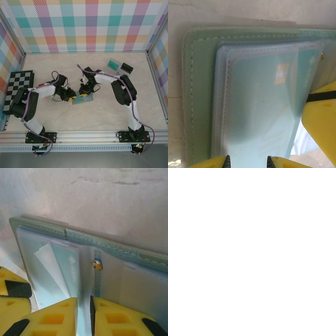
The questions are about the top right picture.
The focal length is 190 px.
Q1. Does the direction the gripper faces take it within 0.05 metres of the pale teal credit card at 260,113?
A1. Yes.

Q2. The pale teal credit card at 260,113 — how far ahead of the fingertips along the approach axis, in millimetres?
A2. Approximately 16 millimetres.

